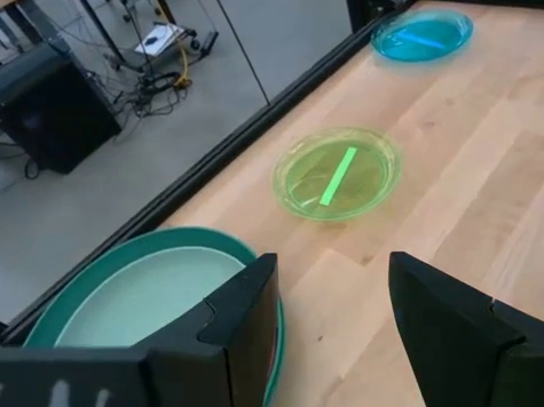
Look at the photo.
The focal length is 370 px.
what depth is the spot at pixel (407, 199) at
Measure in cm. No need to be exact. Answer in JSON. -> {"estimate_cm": 40}
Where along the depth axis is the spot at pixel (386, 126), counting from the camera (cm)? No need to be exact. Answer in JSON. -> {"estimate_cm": 49}
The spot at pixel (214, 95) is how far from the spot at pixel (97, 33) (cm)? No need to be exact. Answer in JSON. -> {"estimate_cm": 160}
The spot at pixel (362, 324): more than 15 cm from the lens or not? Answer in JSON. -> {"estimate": true}
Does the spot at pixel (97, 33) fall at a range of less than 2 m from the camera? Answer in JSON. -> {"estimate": false}
